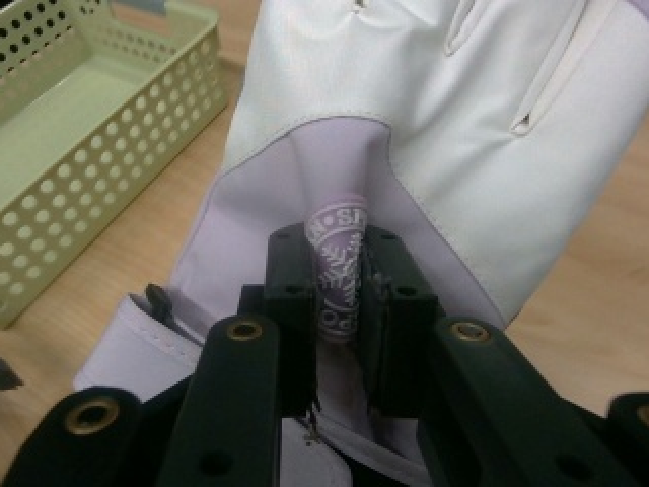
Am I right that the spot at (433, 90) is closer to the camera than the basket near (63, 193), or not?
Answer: yes
